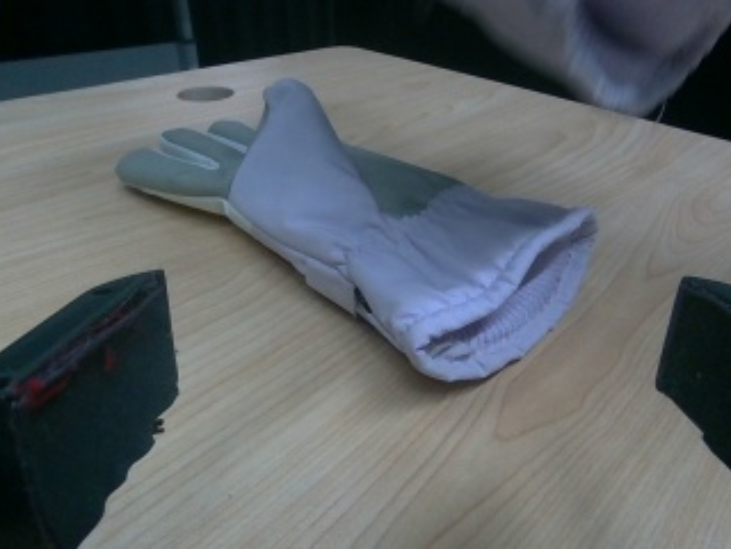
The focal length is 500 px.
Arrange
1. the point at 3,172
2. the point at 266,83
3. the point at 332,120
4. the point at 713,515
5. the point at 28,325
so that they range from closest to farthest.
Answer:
the point at 713,515, the point at 28,325, the point at 3,172, the point at 332,120, the point at 266,83

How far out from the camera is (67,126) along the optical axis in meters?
0.369

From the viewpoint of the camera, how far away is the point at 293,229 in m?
0.209

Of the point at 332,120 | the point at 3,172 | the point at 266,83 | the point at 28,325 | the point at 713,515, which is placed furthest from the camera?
the point at 266,83

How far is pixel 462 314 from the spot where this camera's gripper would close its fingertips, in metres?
0.054

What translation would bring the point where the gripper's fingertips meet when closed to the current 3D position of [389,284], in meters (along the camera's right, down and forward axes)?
(-0.002, -0.004, 0.059)

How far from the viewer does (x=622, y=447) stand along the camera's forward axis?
0.154m

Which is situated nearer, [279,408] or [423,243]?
[279,408]

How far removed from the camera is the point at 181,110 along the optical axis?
40.7 cm

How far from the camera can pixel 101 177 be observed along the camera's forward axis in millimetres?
300

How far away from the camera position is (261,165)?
0.778 feet

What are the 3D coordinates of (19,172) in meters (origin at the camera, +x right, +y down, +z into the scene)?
(-0.211, -0.062, 0.303)

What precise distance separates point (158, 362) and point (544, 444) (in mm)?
122

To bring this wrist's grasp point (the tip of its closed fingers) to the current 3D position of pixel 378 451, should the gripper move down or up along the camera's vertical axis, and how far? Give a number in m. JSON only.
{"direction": "down", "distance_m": 0.046}

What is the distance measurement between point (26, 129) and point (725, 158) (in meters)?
0.508

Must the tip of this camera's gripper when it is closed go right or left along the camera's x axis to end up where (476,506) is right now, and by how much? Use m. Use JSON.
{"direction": "right", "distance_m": 0.020}

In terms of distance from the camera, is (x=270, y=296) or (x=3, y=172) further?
(x=3, y=172)

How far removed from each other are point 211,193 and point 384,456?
0.158 m

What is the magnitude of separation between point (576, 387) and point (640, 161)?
24.1 centimetres

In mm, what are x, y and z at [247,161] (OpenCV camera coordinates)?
(-57, -55, 241)

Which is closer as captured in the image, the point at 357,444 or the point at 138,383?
the point at 138,383

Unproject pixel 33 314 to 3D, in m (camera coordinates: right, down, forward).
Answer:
(-0.132, 0.016, 0.196)

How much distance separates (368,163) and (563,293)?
0.122 meters

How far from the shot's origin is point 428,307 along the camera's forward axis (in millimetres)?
163

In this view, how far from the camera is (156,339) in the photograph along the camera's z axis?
80 millimetres

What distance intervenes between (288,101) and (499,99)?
10.65 inches

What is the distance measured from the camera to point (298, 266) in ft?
0.683
